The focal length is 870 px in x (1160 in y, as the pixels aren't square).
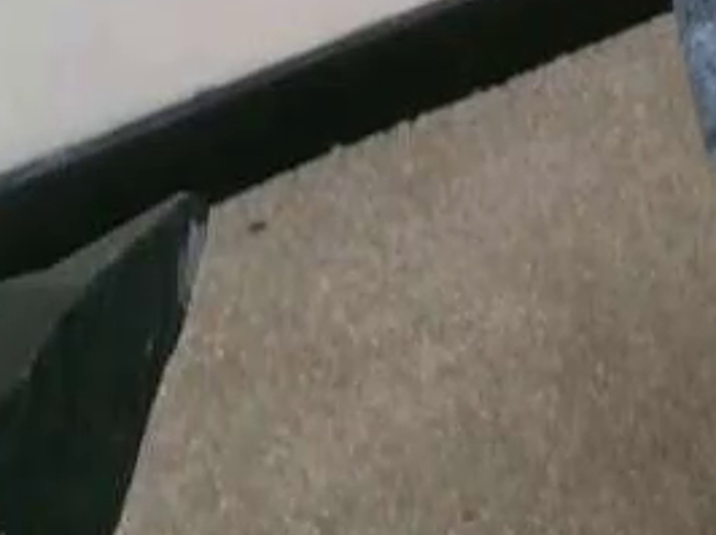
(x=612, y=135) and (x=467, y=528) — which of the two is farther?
(x=612, y=135)

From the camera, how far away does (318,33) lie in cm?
48.9

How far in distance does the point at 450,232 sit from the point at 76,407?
0.365 meters

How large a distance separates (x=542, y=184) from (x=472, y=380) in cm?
11.2

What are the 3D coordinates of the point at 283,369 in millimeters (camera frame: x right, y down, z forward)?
(-33, 36, 419)

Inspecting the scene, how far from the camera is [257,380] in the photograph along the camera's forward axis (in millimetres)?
418

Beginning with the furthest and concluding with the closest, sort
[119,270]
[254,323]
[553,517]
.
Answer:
[254,323]
[553,517]
[119,270]

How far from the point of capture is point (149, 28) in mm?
460

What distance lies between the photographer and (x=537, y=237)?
43.9 centimetres

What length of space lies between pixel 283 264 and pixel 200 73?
0.090m

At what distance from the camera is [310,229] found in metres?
0.477

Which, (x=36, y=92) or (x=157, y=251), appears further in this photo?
(x=36, y=92)

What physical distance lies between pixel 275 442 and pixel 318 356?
42 mm

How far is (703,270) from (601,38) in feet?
0.558

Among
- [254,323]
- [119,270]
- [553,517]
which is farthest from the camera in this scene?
[254,323]

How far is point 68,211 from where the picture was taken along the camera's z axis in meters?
0.481

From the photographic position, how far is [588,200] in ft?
1.469

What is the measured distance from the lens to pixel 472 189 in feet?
1.550

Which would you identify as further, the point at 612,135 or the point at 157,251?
the point at 612,135

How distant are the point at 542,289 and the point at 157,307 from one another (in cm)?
32.2

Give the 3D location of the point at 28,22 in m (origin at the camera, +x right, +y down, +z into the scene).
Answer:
(-0.156, -0.089, 0.441)

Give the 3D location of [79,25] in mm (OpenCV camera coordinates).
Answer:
(-135, -90, 449)

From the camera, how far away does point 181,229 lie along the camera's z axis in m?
0.123
